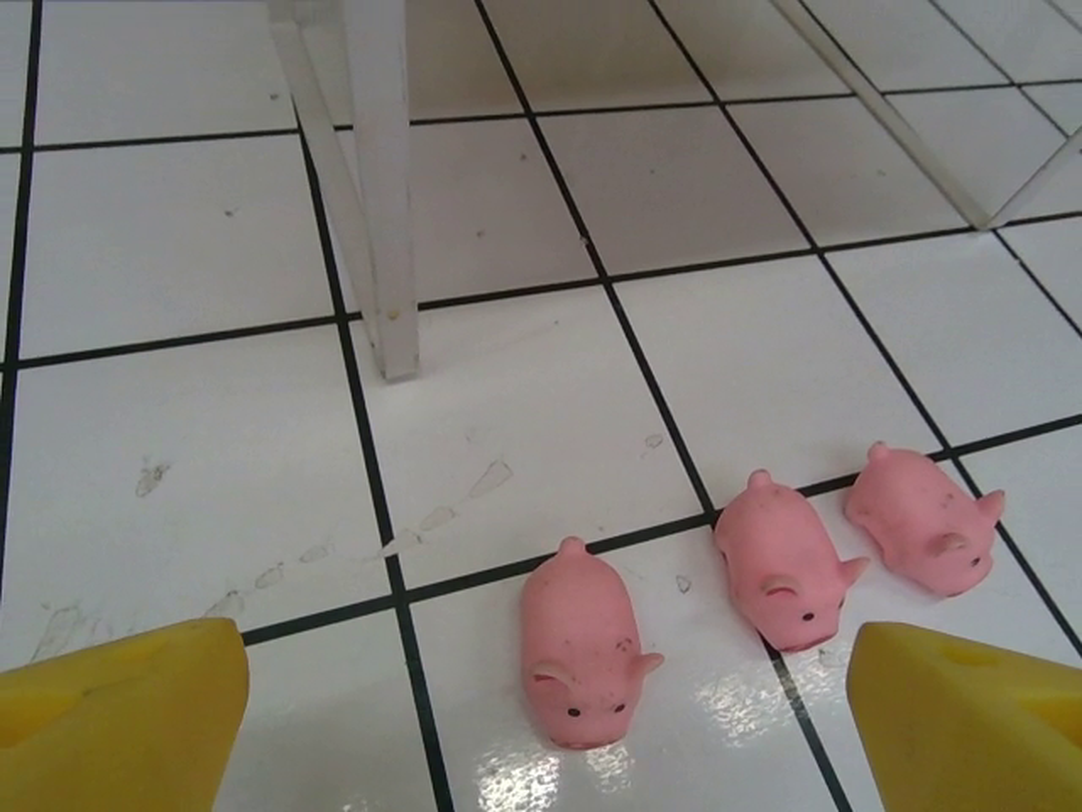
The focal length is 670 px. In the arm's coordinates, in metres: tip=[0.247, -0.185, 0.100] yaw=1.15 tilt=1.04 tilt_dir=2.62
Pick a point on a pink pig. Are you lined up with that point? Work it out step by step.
Pink pig: at (584, 660)
Spot straight below the gripper: (481, 735)
Offset right in the image ≈ 0.021 m
Offset up in the image ≈ 0.014 m
Image right, in the arm's axes = (cos(yaw), sin(yaw)) = (cos(1.15), sin(1.15)) = (0.408, 0.913)
Image up, in the arm's axes = (-sin(yaw), cos(yaw)) = (-0.913, 0.408)
Move = offset right × image right + offset up × image up = 0.021 × (0.408, 0.913) + 0.014 × (-0.913, 0.408) = (-0.004, 0.025) m
Goal = tip + move = (0.247, -0.185) + (-0.004, 0.025) = (0.243, -0.160) m
Length of the move = √((-0.004)² + 0.025²) = 0.025 m
Lined up (within 0.02 m)? 0.025 ≥ 0.02, so no
